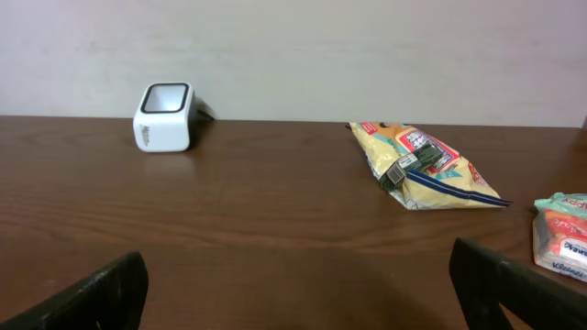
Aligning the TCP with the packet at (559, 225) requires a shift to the right.
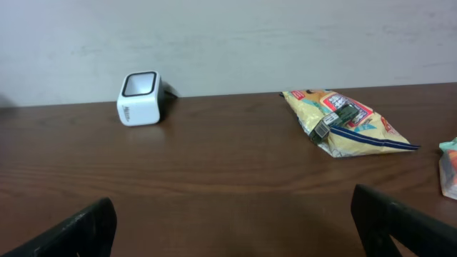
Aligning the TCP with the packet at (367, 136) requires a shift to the right.
